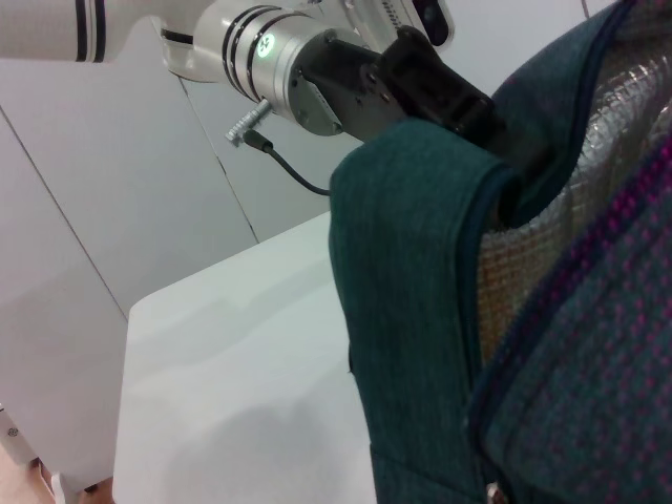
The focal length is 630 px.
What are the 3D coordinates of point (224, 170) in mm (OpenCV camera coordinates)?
(-270, -191, 1445)

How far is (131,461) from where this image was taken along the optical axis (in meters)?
0.431

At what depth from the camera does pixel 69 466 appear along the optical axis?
1.691m

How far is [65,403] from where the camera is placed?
5.257ft

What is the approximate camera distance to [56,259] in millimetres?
1454

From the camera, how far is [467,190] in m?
0.190

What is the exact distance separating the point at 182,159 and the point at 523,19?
34.58 inches

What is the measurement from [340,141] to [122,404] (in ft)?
3.415

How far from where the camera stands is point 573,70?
9.44 inches

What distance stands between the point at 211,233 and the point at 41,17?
3.649 ft

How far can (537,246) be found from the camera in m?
0.232

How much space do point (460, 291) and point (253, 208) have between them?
52.07 inches

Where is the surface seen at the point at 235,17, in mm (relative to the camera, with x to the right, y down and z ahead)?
(-67, -149, 401)

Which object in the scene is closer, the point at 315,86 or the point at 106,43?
the point at 315,86

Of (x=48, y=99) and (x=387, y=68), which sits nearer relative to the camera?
(x=387, y=68)

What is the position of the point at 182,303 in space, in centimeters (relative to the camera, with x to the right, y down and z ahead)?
(-17.0, 5.2, 67.4)

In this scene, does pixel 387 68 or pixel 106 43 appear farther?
pixel 106 43

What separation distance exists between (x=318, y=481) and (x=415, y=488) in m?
0.115

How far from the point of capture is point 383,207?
0.207 meters

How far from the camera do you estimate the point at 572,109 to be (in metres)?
0.241

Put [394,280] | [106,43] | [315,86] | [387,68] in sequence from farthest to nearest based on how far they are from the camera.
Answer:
[106,43]
[315,86]
[387,68]
[394,280]

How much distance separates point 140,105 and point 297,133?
34.2 centimetres

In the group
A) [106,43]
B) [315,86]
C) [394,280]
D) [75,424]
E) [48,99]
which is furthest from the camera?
[75,424]
